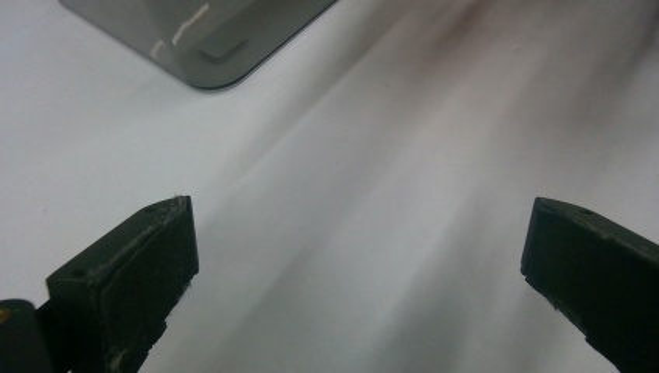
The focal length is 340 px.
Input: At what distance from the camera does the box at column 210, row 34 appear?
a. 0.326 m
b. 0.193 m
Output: b
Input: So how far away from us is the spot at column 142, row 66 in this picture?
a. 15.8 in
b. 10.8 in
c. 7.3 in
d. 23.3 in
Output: c
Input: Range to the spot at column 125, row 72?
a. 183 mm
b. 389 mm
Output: a
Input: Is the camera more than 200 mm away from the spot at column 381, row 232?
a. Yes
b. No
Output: b
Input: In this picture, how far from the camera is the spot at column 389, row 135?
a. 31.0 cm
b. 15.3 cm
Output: b
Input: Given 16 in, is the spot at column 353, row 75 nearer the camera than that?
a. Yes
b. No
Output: a
